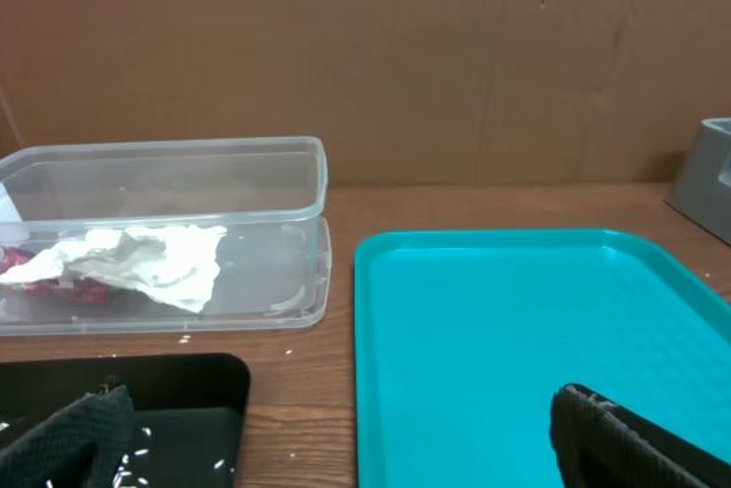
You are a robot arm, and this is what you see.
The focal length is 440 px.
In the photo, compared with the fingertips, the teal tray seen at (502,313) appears higher.
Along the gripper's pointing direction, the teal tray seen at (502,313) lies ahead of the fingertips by 23.8 cm.
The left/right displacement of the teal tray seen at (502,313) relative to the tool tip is 13.4 cm to the right.
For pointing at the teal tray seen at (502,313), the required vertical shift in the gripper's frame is down.
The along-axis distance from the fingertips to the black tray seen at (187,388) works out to 14.4 cm.
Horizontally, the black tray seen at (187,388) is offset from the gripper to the left.
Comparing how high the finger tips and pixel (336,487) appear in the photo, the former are higher.
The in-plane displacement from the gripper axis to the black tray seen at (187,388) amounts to 10.1 cm to the left and 13.6 cm down.
